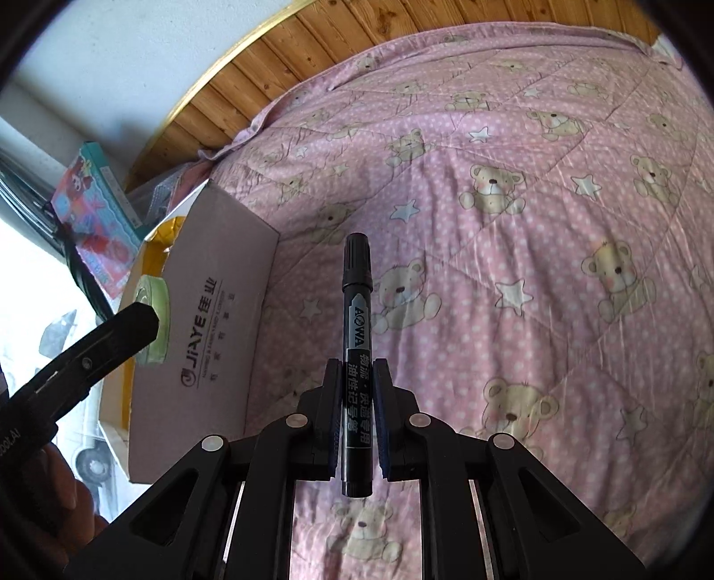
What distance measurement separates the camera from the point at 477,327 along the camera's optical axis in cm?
17.3

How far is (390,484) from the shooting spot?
15.6cm

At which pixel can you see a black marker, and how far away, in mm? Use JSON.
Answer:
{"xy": [356, 285], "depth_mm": 137}

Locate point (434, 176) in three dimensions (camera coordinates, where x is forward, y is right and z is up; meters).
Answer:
(0.242, 0.078, 0.116)

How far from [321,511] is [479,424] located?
0.141 m

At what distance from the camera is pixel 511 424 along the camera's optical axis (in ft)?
0.447

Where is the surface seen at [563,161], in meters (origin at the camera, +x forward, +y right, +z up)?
(0.173, 0.191, 0.122)

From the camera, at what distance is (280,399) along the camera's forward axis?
234 mm

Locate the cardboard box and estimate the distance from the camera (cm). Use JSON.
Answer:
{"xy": [214, 321], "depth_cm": 23.8}

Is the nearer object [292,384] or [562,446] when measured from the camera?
[562,446]

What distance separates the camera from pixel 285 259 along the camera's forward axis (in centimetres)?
30.9

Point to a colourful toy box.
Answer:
(96,213)

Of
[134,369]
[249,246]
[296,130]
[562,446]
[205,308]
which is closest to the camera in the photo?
[562,446]

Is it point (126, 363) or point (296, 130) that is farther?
point (296, 130)

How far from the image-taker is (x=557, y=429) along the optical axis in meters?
0.117

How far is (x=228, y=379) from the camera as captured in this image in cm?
24.1

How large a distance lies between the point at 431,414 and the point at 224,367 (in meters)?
0.192

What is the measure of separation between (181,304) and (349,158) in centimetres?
26.4

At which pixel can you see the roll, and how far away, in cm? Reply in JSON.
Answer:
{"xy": [154, 289], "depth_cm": 10.4}

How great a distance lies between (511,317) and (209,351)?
0.826ft

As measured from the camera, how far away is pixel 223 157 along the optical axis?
623mm
